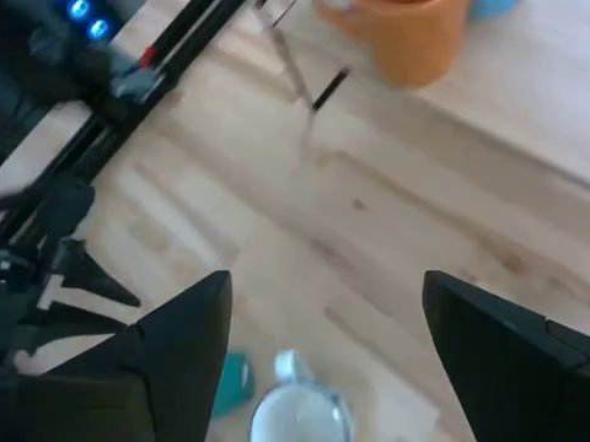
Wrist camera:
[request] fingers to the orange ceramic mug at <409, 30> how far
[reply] 0.229 m
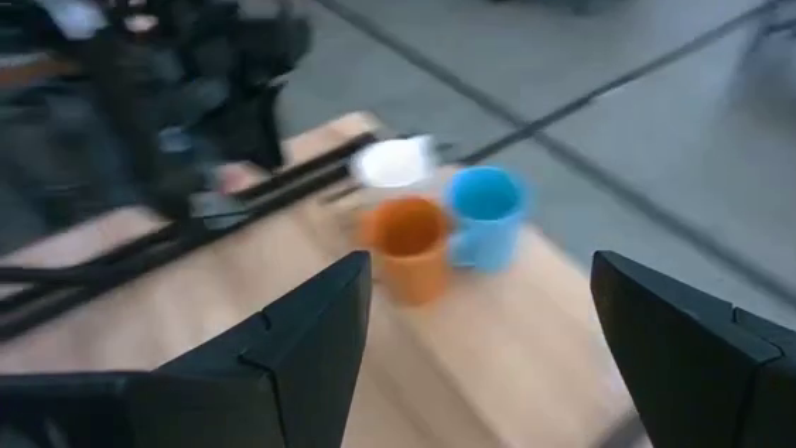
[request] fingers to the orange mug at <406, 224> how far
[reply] 0.399 m
